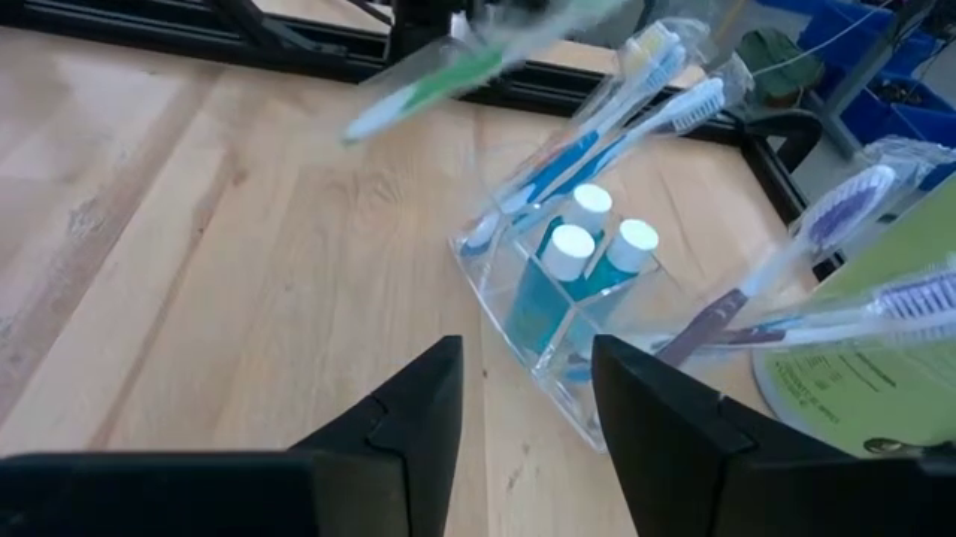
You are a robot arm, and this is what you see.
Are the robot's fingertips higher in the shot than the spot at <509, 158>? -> no
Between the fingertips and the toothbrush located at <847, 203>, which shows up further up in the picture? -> the toothbrush located at <847, 203>
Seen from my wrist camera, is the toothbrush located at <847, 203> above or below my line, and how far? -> 22 mm up
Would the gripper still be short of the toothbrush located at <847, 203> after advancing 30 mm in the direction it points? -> yes
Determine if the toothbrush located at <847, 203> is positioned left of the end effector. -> no
